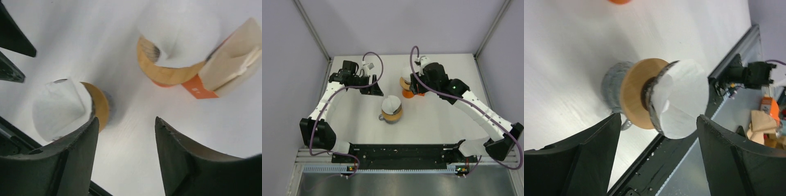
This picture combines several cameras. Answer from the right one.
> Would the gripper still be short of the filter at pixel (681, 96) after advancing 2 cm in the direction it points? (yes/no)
Yes
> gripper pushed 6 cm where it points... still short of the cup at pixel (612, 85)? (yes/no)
Yes
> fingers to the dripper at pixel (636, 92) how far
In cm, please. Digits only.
10.4
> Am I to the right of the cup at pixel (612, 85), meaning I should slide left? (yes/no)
Yes
